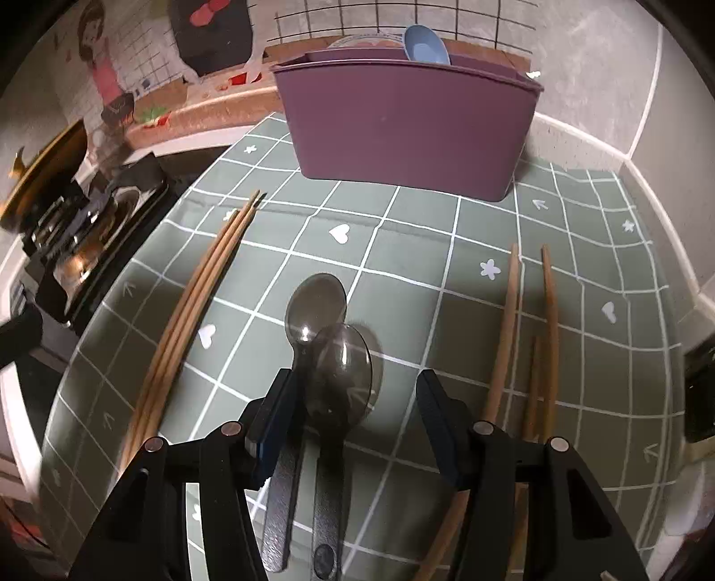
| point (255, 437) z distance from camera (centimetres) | 7.1 |
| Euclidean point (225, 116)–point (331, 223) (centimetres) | 32.6 |
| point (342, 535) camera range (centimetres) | 9.1 |
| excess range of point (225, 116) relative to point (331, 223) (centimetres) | 13.1 |
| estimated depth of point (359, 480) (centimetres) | 10.5 |
